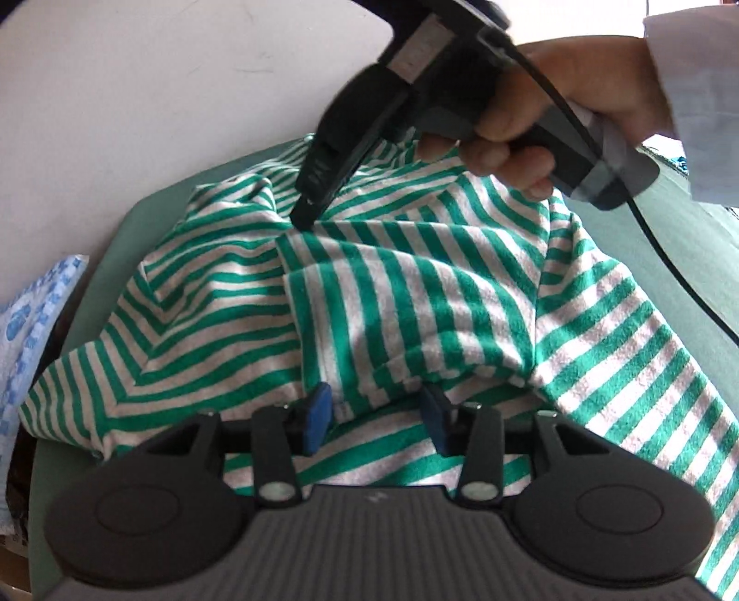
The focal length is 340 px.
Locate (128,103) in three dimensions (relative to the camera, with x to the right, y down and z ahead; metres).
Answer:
(-0.354, -0.296, 0.327)

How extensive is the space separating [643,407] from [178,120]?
59.7 cm

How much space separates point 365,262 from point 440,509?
154 millimetres

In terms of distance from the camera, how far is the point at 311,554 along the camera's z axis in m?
0.044

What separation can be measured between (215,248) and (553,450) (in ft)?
0.813

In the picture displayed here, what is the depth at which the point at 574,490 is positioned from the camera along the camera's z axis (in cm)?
5.3

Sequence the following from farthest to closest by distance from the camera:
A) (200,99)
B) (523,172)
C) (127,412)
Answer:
1. (200,99)
2. (127,412)
3. (523,172)

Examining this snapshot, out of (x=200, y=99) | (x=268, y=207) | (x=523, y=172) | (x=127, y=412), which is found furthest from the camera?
(x=200, y=99)

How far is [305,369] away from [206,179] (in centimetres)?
39.5

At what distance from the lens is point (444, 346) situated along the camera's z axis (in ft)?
0.540

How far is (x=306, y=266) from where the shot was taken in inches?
7.63

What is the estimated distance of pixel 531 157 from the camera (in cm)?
12.9

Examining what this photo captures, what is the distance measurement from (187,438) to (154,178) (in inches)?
20.47

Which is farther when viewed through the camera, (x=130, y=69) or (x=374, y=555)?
(x=130, y=69)

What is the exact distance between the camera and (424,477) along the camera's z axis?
0.138 meters

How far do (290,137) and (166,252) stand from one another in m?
0.317

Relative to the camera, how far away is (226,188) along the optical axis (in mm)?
260

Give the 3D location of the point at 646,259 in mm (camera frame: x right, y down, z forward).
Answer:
(223, -43, 218)

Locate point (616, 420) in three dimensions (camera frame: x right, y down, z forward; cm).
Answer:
(12.2, 5.5, 13.8)

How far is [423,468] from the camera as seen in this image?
14.1 cm

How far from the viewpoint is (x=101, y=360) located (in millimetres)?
204

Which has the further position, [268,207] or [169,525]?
[268,207]

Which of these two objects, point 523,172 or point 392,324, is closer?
point 523,172
